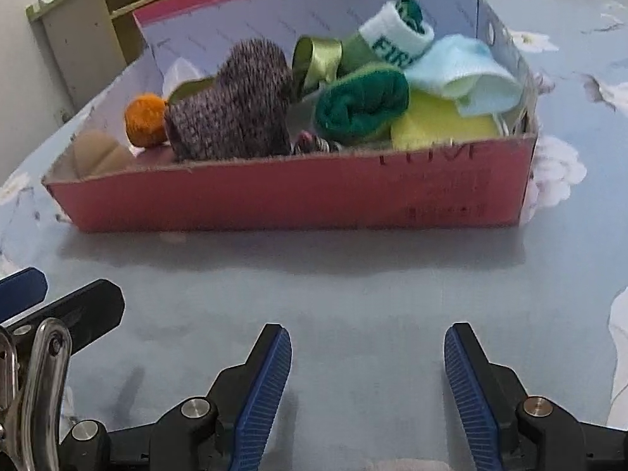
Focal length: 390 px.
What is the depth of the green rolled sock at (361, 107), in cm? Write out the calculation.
Physical span: about 3.3 cm
Edges: (347, 76), (376, 140)
Span in pixels = sqrt((376 - 347)^2 + (140 - 76)^2) = 70 px
Depth = focal length * physical span / span in pixels = 390 * 3.3 / 70 = 18.4 cm
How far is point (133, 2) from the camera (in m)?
1.325
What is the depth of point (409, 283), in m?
0.161
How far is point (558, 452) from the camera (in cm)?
6.1
